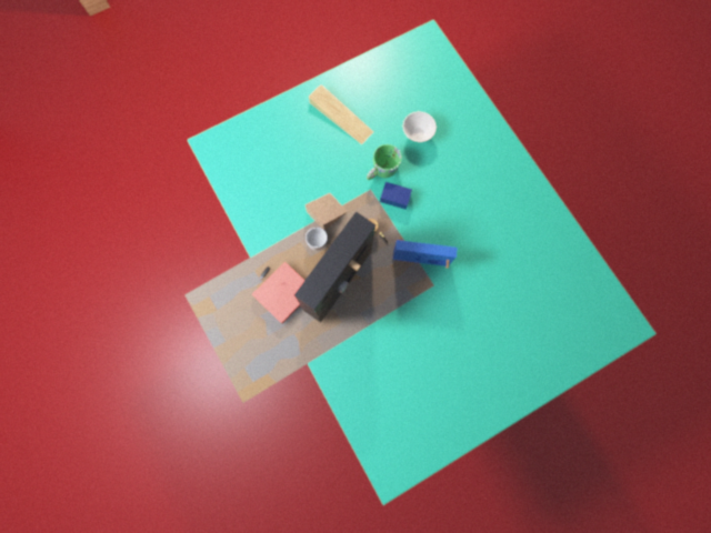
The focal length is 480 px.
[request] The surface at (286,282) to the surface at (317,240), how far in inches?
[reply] 5.2
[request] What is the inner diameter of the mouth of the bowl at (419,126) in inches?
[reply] 3.2
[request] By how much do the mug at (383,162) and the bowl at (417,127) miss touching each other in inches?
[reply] 1.9
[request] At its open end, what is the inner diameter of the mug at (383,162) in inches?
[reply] 2.6
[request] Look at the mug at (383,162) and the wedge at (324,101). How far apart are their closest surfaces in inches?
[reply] 2.3
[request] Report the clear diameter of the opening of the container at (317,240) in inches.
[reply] 1.9
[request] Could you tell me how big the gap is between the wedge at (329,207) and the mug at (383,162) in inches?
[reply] 3.6
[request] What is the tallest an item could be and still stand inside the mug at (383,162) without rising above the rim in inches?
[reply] 2.0
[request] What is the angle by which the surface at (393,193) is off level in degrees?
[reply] 0
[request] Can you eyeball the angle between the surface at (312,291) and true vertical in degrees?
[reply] 90
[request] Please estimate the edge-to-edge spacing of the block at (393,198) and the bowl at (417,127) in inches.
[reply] 4.8
